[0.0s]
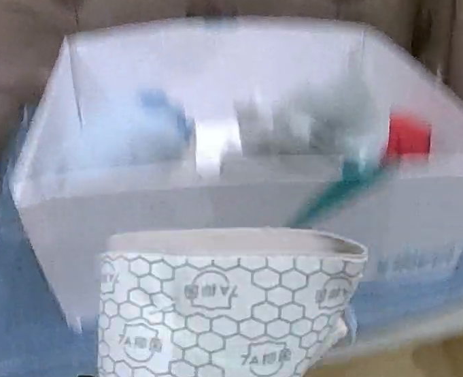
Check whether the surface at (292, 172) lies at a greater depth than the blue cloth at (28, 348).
No.
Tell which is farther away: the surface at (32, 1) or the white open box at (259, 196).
The surface at (32, 1).
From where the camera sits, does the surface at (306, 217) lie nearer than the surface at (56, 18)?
Yes.
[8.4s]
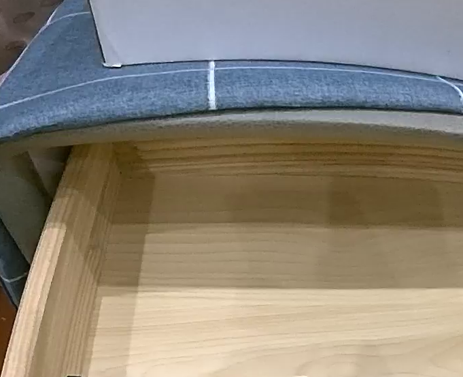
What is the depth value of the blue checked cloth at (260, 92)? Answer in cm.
Approx. 18.1 cm.
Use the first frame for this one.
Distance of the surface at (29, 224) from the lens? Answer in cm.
Approx. 18.9 cm.
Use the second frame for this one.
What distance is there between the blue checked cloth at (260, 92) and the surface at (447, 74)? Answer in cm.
Approx. 11.4 cm.
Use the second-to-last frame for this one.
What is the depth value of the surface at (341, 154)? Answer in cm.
Approx. 22.8 cm.
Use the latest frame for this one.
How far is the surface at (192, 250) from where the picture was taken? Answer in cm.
Approx. 29.5 cm.
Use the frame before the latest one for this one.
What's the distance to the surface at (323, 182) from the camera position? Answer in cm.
Approx. 20.5 cm.
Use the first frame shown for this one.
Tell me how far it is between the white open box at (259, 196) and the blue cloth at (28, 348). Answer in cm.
Approx. 17.3 cm.
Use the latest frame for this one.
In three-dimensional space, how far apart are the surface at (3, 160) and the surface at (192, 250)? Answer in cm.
Approx. 14.6 cm.
